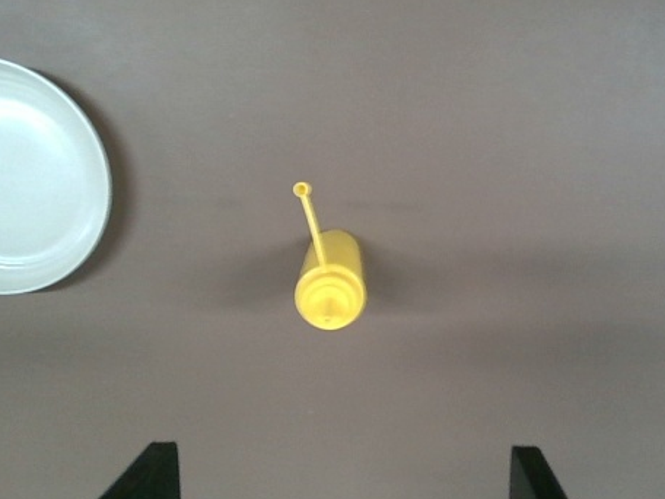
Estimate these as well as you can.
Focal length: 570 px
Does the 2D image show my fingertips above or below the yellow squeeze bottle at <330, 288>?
Below.
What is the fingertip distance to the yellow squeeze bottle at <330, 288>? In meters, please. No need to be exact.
0.22 m.
